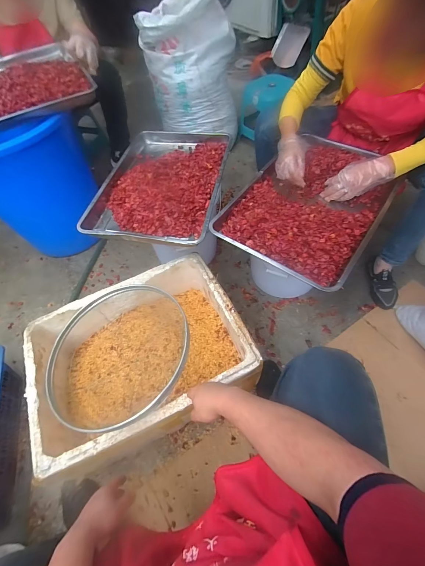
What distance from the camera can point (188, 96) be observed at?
143.0 cm

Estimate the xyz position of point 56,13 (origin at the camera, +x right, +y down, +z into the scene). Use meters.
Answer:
(-0.688, -1.188, 1.195)

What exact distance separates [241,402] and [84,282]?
104.6 cm

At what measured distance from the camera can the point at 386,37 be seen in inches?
26.53

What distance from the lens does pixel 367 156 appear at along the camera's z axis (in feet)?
2.914

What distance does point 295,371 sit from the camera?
490 millimetres

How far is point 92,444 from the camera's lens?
638 mm

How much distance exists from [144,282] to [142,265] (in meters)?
0.401

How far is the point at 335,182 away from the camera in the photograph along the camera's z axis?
81.6cm

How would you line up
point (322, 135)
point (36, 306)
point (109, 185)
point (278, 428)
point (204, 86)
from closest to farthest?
point (278, 428) → point (109, 185) → point (322, 135) → point (36, 306) → point (204, 86)

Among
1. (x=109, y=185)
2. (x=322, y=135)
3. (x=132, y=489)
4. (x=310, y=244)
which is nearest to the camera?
(x=310, y=244)

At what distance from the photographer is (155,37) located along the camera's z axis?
128.4 cm

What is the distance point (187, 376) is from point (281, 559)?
20.09 inches

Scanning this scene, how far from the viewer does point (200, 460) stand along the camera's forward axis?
2.750 feet

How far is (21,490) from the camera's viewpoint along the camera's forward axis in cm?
85.0

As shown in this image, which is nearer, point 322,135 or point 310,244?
point 310,244

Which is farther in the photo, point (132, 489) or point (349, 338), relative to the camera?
point (349, 338)

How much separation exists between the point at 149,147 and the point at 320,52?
0.673 meters

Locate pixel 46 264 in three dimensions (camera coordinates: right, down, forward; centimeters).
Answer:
(-82.7, -9.4, 135.0)

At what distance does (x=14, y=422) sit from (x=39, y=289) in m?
0.567

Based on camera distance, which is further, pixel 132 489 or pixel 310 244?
pixel 132 489

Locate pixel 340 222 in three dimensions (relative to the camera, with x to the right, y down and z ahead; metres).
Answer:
(0.345, -0.164, 0.732)

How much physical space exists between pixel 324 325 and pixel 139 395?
71.9cm
